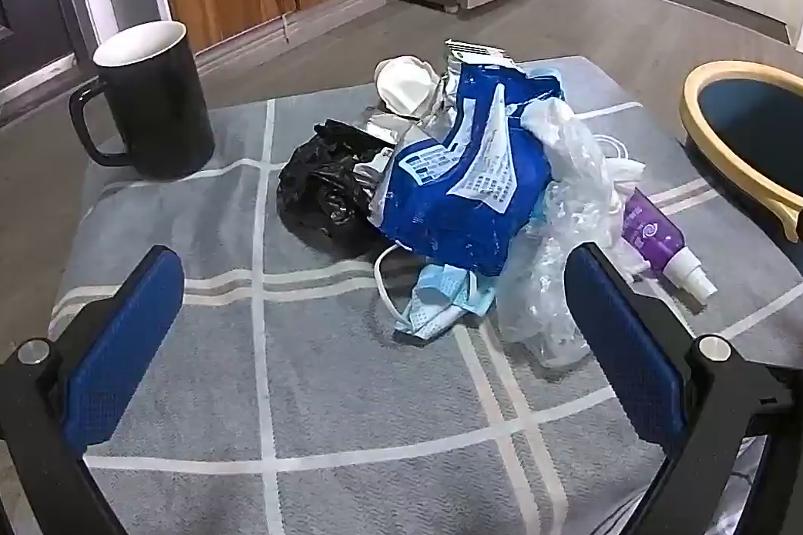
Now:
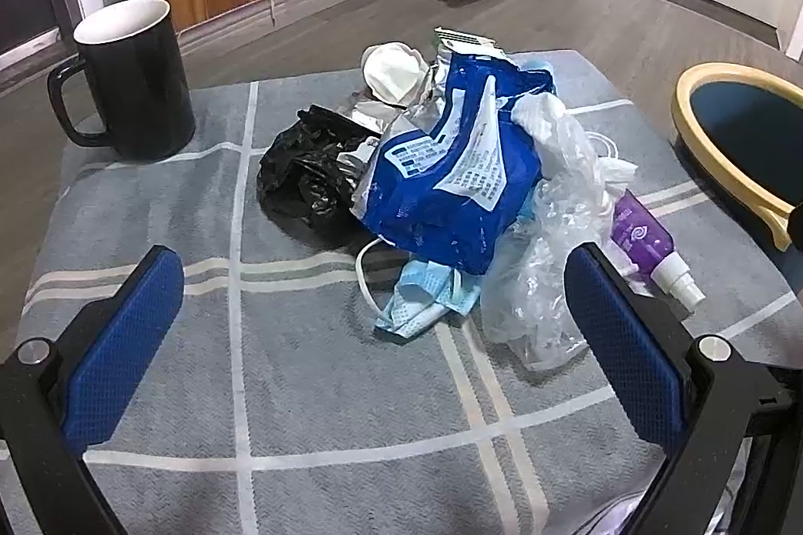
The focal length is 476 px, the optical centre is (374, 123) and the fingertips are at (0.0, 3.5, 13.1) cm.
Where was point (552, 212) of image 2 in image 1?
[561, 212]
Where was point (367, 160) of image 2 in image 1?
[383, 170]
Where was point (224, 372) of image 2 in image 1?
[249, 380]
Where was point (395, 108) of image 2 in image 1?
[409, 120]
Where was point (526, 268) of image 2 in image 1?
[539, 267]
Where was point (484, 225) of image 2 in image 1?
[496, 227]
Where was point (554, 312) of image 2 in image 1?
[566, 309]
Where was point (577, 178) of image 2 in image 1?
[585, 179]
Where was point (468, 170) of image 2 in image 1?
[479, 175]
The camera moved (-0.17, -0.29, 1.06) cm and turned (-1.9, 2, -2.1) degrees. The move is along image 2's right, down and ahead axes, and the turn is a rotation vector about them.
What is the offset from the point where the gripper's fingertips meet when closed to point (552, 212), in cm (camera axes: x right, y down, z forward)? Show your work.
In image 1: (561, 212)
Lens distortion: too large to triangulate
Estimated depth: about 22.6 cm
Right of the camera: about 9.0 cm
Down from the camera: about 4.5 cm
Offset = (right, down, depth) - fingertips = (9.0, 4.5, 22.6) - (0.0, 3.5, 13.1) = (9.0, 1.0, 9.5) cm
If I closed now, would that point be between the fingertips? no
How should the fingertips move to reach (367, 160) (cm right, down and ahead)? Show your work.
In image 1: (383, 170)
Lens distortion: small
Corrected for the turn = (383, 170) rotated by (1.9, -2, 2.1) degrees = (365, 154)
Shift in y = 154 - 160 = -6 px, too small to triangulate
Estimated depth: about 29.6 cm
Right of the camera = (x - centre x) * depth / focal length = (367 - 374) * 29.6 / 476 = -0.4 cm
Down from the camera = (y - centre y) * depth / focal length = (160 - 123) * 29.6 / 476 = 2.3 cm
Offset = (right, down, depth) - fingertips = (-0.4, 2.3, 29.6) - (0.0, 3.5, 13.1) = (-0.4, -1.2, 16.5) cm
If I closed now, would that point be between the fingertips? no
